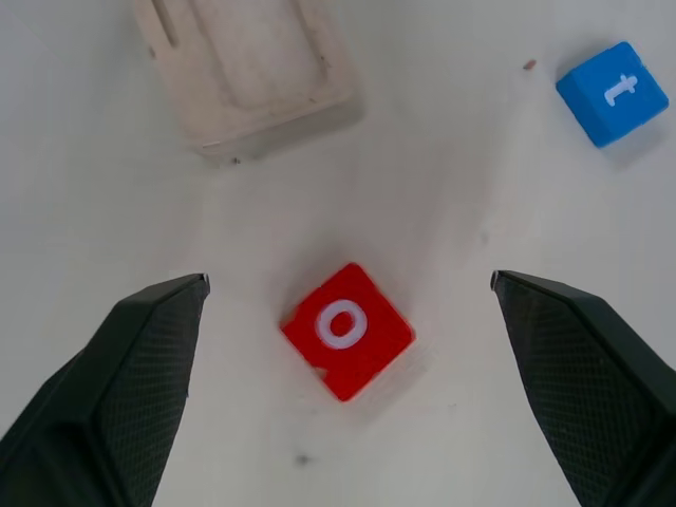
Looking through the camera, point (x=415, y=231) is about 17.6 centimetres away.
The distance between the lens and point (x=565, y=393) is 7.4 centimetres.
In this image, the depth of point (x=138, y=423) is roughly 6.6 centimetres.
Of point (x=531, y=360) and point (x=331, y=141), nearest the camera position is point (x=531, y=360).
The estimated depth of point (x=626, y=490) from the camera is 6.1 centimetres.
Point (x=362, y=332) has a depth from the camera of 14.7 centimetres.
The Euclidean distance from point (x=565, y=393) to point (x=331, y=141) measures 13.4 centimetres.
